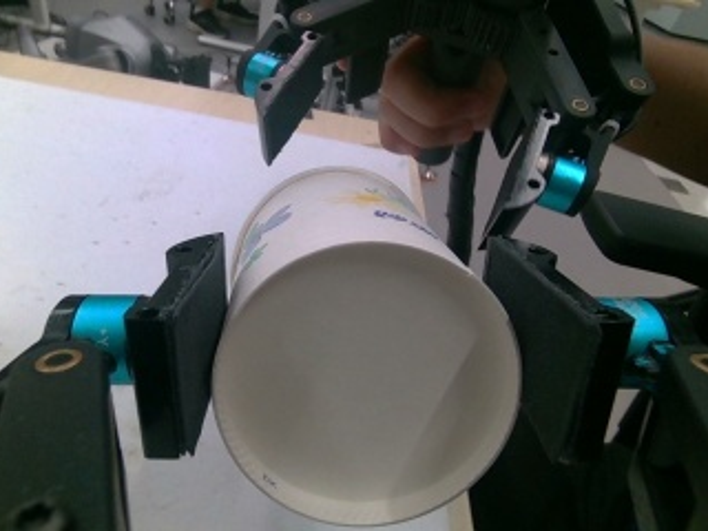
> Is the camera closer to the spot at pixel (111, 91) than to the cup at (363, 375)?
No
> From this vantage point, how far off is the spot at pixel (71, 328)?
Maybe 7.5 cm.
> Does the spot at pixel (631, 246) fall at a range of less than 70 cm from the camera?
Yes
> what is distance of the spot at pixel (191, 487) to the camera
Around 20.3 cm.
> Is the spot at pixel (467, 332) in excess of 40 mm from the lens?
Yes
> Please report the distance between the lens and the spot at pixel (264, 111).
The spot at pixel (264, 111) sits about 14.4 cm away.
